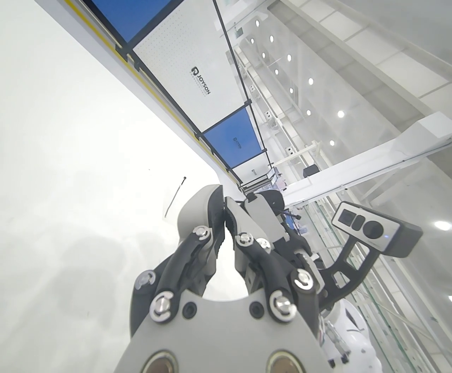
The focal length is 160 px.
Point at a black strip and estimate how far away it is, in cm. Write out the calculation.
Location: (248, 102)
Endpoints: (203, 134), (251, 101)
Apparent size = √((251 − 203)² + (134 − 101)²) = 58 px
Real size ≈ 71.9 cm
Depth = focal length × real size ÷ apparent size = 160 × 71.9 ÷ 58 = 198.3 cm
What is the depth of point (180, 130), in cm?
172.9
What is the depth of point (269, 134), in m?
4.84
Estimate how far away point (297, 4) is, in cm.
370.0
